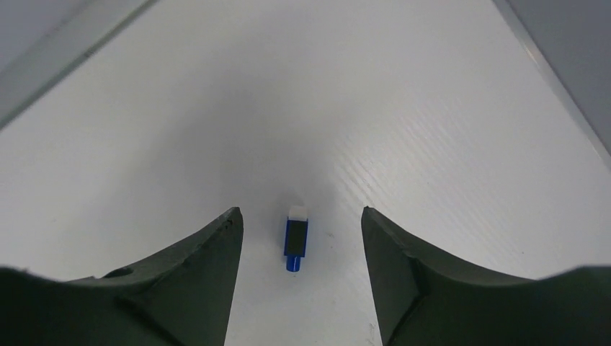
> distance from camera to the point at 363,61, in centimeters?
around 20.3 centimetres
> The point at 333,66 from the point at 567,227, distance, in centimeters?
around 19.8 centimetres
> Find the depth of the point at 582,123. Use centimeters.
around 21.2 centimetres
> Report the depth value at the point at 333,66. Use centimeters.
around 20.3 centimetres
